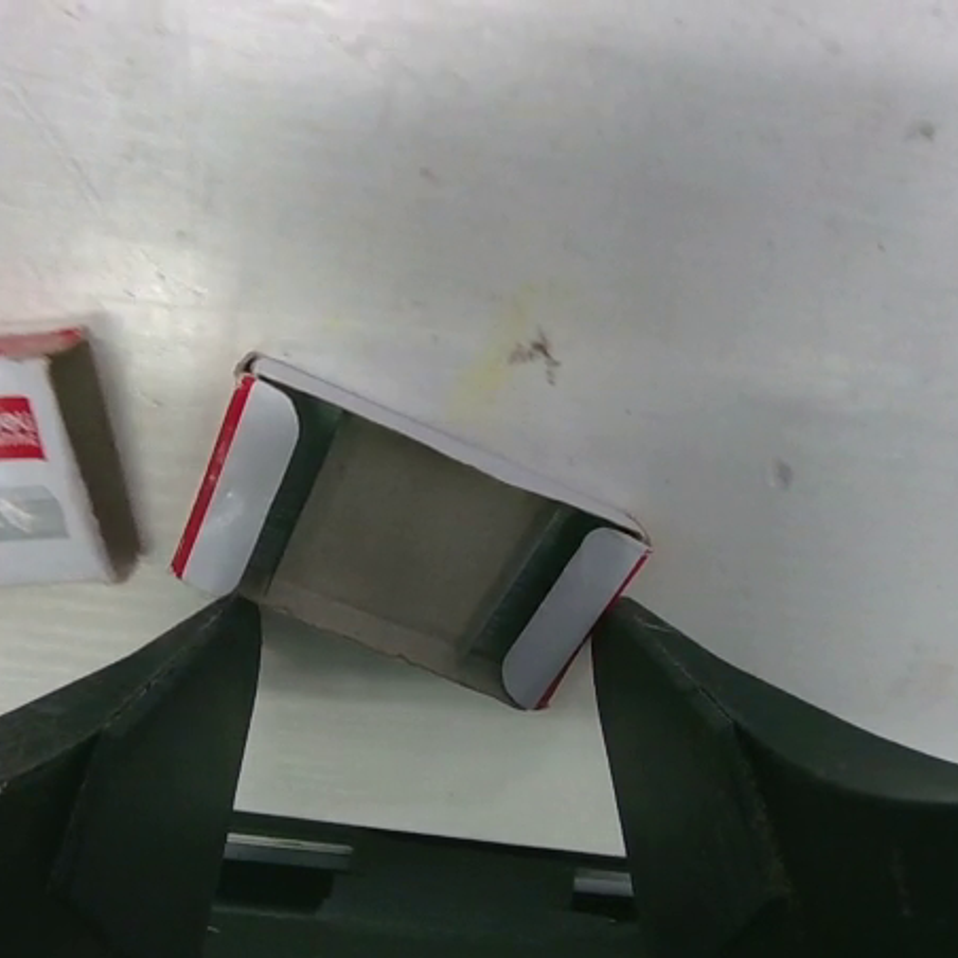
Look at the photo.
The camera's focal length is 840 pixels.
### The box at (357, 520) — real length?
0.067 m.

### Planning a pinch grasp on the box at (357, 520): how wide is it?
0.039 m.

